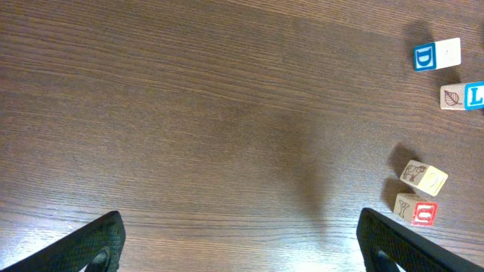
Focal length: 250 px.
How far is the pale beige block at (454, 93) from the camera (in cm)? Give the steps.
Actual size ≈ 3.0 cm
Opposite edges: (454, 85), (454, 109)
Size in pixels = 109 − 85 = 24 px
Distance = focal length × actual size ÷ size in pixels = 250 × 3.0 ÷ 24 = 31.2 cm
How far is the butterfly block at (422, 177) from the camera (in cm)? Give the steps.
Actual size ≈ 3.1 cm
Opposite edges: (418, 188), (429, 165)
Size in pixels = √((429 − 418)² + (188 − 165)²) = 25 px
Distance = focal length × actual size ÷ size in pixels = 250 × 3.1 ÷ 25 = 31.0 cm
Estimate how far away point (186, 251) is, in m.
0.301
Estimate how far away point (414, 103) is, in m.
0.310
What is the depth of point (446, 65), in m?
0.274
